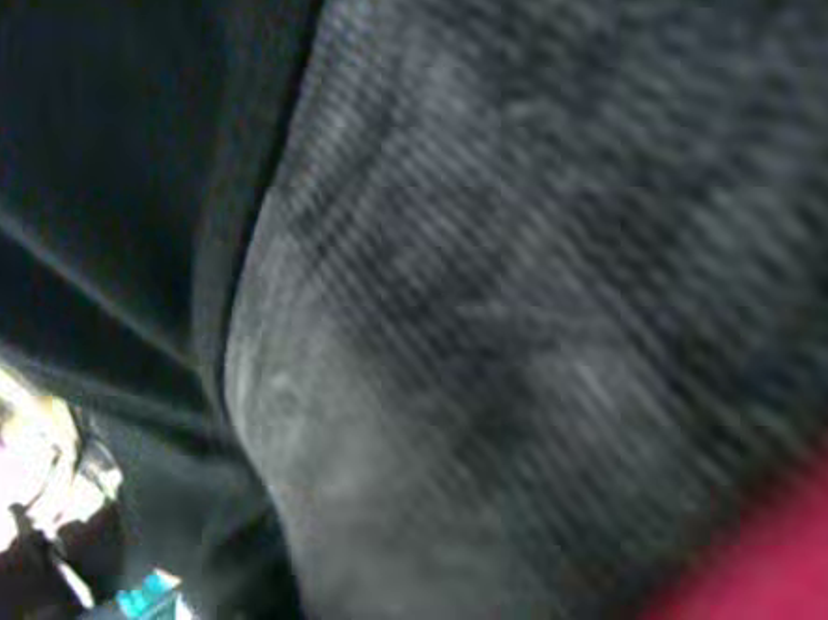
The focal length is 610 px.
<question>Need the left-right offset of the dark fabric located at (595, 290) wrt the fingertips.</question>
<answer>Right 0.4 in</answer>
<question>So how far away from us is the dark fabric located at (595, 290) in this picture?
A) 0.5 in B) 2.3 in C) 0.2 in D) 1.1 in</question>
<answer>B)</answer>
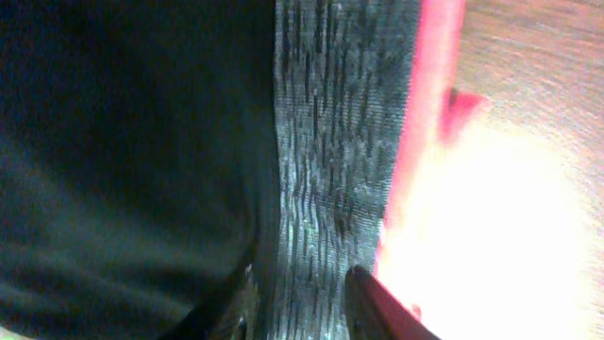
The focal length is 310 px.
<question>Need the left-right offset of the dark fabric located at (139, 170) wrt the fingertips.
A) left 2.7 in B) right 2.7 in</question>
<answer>A)</answer>
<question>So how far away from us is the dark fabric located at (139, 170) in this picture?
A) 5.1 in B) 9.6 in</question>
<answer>A)</answer>
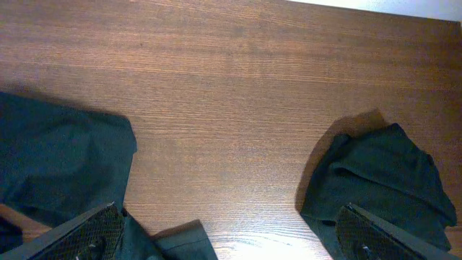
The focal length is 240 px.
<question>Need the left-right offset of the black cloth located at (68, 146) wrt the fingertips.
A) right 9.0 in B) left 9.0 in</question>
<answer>B)</answer>
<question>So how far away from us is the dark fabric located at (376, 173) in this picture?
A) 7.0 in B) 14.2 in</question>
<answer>B)</answer>
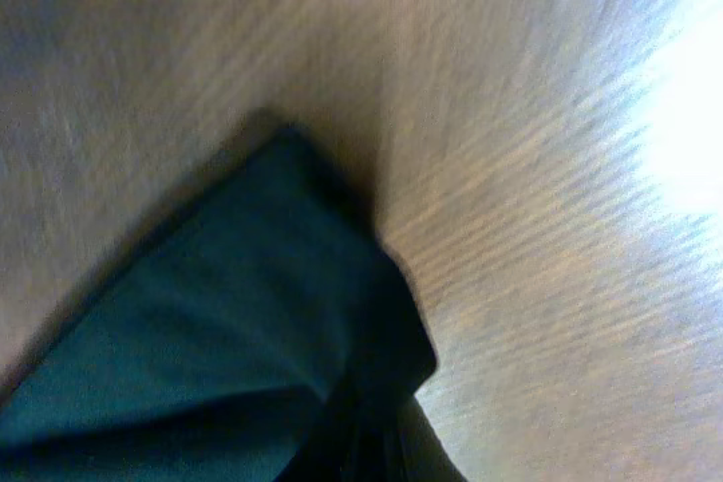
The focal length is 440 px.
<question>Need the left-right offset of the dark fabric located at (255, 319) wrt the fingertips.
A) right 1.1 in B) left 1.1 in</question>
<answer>B)</answer>
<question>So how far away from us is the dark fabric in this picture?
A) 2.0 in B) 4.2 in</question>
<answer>B)</answer>
